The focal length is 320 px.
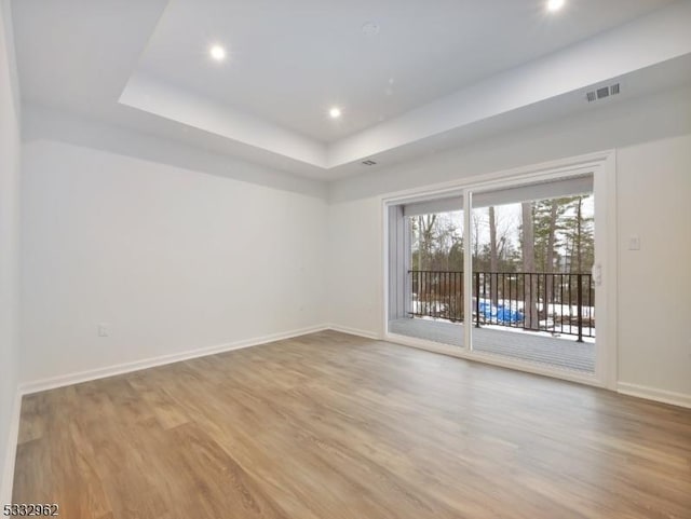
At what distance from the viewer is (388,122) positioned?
3.81m

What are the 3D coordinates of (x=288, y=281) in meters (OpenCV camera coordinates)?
(-0.86, 0.33, 4.78)

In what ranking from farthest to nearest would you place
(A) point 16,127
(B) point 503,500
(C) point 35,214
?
(C) point 35,214
(A) point 16,127
(B) point 503,500

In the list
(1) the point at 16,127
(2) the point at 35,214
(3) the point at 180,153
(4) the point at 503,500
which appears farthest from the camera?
(3) the point at 180,153

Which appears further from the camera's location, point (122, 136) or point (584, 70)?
point (122, 136)

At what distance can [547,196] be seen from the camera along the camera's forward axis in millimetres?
4461

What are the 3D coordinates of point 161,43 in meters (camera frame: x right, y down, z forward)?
(-1.43, -1.67, 2.44)

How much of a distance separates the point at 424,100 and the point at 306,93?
126cm

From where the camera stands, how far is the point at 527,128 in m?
3.23

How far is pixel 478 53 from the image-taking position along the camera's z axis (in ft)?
8.51

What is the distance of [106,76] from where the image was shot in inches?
94.3

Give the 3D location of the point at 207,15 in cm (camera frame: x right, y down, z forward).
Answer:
(-94, -167, 216)

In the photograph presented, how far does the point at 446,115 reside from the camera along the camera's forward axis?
10.8ft

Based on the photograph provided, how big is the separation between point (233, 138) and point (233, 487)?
3225mm

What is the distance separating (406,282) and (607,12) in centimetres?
489

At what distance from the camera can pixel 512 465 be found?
5.68 ft

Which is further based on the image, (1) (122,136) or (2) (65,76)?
(1) (122,136)

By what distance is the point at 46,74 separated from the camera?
2.35 metres

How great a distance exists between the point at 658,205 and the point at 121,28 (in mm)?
4080

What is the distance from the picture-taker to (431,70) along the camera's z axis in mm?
2830

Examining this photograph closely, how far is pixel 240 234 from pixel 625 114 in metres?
4.18

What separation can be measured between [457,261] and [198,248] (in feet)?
13.6

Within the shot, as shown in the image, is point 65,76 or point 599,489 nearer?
point 599,489
